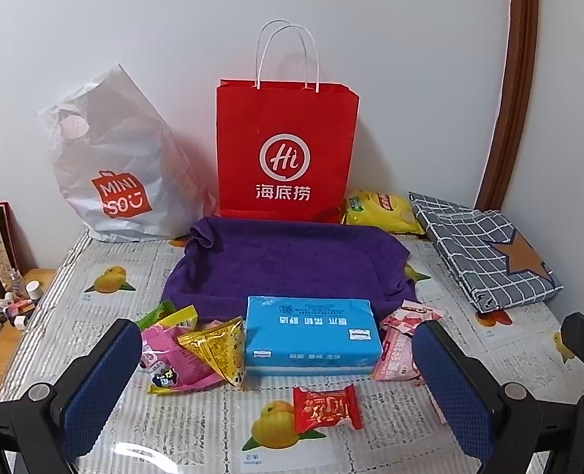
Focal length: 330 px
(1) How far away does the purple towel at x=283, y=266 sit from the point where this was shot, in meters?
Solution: ~0.531 m
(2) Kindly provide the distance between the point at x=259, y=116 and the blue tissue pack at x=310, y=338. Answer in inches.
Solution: ~13.4 in
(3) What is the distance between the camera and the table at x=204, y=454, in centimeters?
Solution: ~26.4 cm
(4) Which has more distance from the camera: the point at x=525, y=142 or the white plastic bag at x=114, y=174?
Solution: the point at x=525, y=142
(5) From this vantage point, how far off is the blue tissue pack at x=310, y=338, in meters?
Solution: ~0.345 m
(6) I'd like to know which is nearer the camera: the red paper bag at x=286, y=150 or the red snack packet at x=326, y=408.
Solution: the red snack packet
